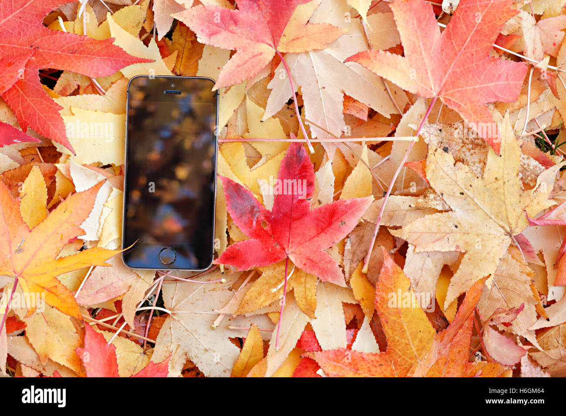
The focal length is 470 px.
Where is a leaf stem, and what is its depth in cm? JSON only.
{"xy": [325, 139], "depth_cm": 30.2}
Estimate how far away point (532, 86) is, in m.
0.317
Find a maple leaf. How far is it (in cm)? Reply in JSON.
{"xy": [408, 337], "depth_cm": 28.1}
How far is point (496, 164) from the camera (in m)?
0.289
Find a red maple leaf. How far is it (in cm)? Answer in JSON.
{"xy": [290, 222], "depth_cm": 28.6}
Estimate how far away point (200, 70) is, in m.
0.312
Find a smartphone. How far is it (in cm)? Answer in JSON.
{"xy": [171, 173], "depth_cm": 31.3}
